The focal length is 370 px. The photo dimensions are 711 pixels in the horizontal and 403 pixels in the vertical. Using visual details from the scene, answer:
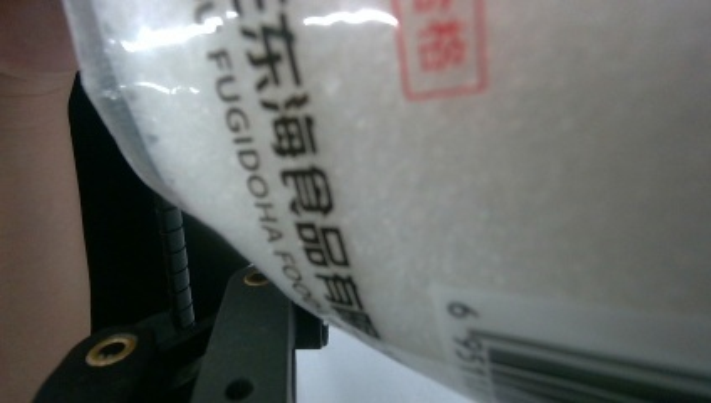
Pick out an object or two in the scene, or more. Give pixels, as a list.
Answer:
- bag (470, 168)

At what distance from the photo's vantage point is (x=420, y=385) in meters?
0.226

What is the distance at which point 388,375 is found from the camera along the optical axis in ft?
0.791
